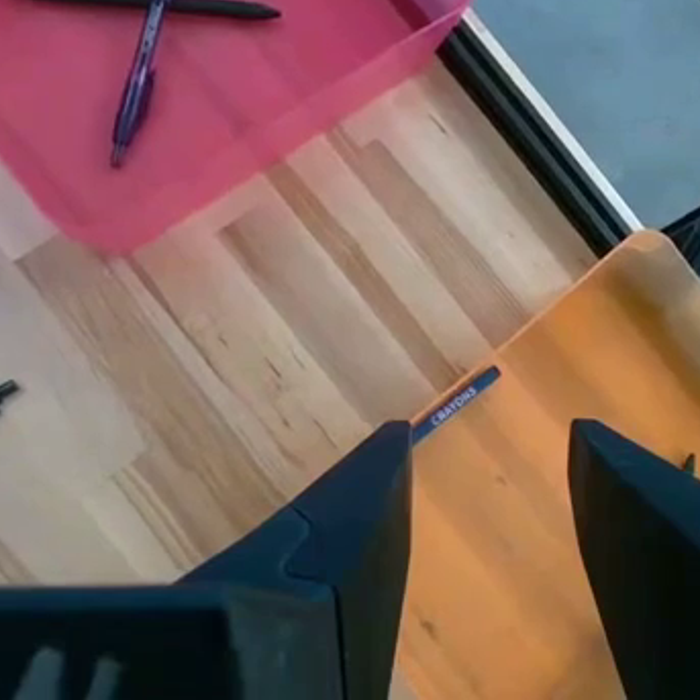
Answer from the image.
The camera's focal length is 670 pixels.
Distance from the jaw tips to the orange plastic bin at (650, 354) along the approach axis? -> 301 millimeters
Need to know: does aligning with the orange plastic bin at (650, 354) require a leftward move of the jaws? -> nope
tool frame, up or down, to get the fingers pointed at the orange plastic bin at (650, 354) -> down
